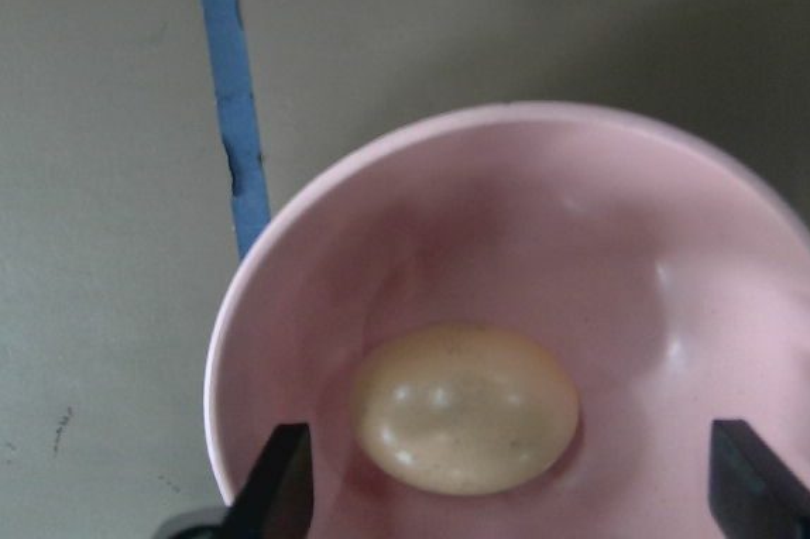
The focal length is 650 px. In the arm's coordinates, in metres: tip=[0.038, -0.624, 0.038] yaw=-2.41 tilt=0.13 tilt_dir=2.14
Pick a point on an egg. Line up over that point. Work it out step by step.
Egg: at (466, 408)
Where the gripper would land: (505, 436)
Offset right in the picture ≈ -0.010 m
Offset up in the picture ≈ 0.008 m
Picture right, in the arm's axes = (cos(yaw), sin(yaw)) = (cos(-2.41), sin(-2.41)) = (-0.744, -0.668)
Picture up, in the arm's axes = (-sin(yaw), cos(yaw)) = (0.668, -0.744)
Move = offset right · picture right + offset up · picture up = -0.010 · (-0.744, -0.668) + 0.008 · (0.668, -0.744) = (0.013, 0.001) m
Goal = tip + move = (0.038, -0.624) + (0.013, 0.001) = (0.051, -0.623) m
Distance to move = √(0.013² + 0.001²) = 0.013 m
Lined up before the move (within 0.02 m)? 0.013 < 0.02, so yes
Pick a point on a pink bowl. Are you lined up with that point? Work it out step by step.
Pink bowl: at (590, 229)
Where the gripper would land: (505, 436)
Offset right in the picture ≈ 0.023 m
Offset up in the picture ≈ 0.047 m
Picture right, in the arm's axes = (cos(yaw), sin(yaw)) = (cos(-2.41), sin(-2.41)) = (-0.744, -0.668)
Picture up, in the arm's axes = (-sin(yaw), cos(yaw)) = (0.668, -0.744)
Move = offset right · picture right + offset up · picture up = 0.023 · (-0.744, -0.668) + 0.047 · (0.668, -0.744) = (0.014, -0.050) m
Goal = tip + move = (0.038, -0.624) + (0.014, -0.050) = (0.052, -0.674) m
Distance to move = √(0.014² + (-0.050)²) = 0.052 m
Lined up (within 0.02 m)? 0.052 ≥ 0.02, so no
